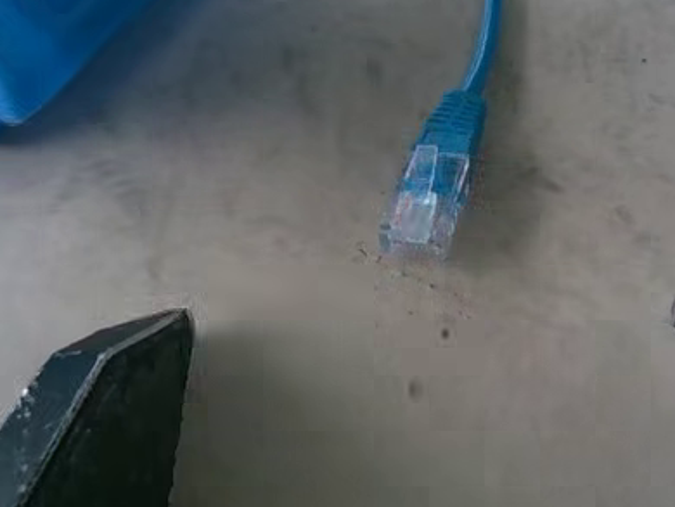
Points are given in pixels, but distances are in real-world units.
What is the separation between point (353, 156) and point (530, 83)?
4.4 cm

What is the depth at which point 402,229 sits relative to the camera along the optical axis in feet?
0.370

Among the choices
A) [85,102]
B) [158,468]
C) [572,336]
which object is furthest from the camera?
[85,102]

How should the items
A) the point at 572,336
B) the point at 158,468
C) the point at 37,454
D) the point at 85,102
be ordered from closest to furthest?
the point at 37,454 < the point at 158,468 < the point at 572,336 < the point at 85,102

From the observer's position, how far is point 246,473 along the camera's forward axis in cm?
9.1

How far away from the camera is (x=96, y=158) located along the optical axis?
0.416ft

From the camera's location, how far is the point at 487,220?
0.395 ft

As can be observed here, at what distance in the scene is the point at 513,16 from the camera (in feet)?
0.517

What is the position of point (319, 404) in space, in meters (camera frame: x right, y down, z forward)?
(-0.003, 0.022, 0.098)

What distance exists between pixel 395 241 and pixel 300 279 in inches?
0.67

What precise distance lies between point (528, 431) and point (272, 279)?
4.6 centimetres

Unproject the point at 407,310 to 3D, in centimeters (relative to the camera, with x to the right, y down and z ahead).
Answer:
(1.1, 0.9, 10.8)

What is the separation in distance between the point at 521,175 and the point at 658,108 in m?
0.038

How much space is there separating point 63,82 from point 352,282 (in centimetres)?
5.3

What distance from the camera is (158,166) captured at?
12.6 centimetres

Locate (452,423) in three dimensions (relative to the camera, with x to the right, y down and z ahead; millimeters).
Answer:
(17, 25, 97)

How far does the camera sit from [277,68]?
143 millimetres

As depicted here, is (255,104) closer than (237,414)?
No

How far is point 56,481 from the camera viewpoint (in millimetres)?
62

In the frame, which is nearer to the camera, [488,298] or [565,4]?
[488,298]

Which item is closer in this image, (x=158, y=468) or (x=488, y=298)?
(x=158, y=468)

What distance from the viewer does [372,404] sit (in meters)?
0.098

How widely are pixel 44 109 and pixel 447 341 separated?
0.290ft
